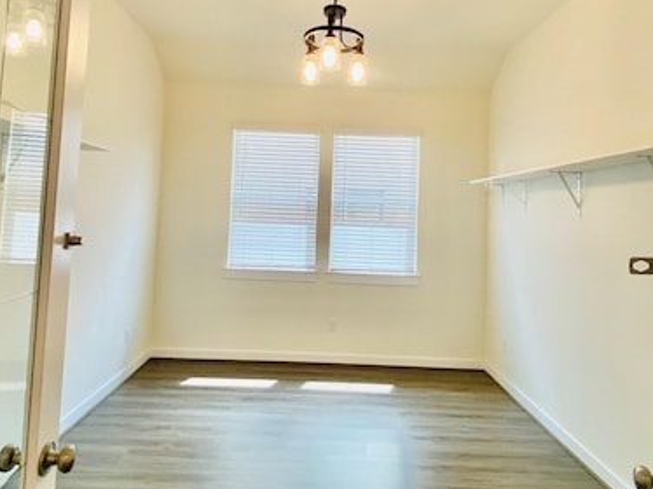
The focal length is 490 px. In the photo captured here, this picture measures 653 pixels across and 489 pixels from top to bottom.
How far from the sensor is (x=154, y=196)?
14.8 ft

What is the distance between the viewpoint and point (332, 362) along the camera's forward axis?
187 inches

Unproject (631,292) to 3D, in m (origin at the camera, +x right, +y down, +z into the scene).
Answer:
(1.54, 0.23, 2.55)

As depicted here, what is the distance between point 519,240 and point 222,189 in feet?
8.82

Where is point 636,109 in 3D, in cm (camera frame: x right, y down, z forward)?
(155, -69, 243)

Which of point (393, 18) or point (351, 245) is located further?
point (351, 245)

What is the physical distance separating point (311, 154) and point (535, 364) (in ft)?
8.53

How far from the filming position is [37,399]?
1.05m

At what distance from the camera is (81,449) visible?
9.58 feet

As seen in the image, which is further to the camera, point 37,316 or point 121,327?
point 121,327

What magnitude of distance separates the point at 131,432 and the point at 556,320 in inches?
111

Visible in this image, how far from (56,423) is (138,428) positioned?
2318 millimetres

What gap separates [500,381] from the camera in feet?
14.3

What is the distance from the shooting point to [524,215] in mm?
3903

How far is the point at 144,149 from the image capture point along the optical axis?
4.12 m

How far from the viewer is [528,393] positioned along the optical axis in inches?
150

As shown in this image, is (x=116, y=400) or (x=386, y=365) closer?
(x=116, y=400)

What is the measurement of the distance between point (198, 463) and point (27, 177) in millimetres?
2262

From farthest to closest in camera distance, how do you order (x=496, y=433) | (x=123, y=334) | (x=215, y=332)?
(x=215, y=332) → (x=123, y=334) → (x=496, y=433)

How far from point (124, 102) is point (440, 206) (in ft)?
9.67

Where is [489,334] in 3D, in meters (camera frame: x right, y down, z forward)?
(1.49, 0.79, 4.64)

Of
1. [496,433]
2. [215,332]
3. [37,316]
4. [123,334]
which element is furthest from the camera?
[215,332]

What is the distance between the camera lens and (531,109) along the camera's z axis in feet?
12.1
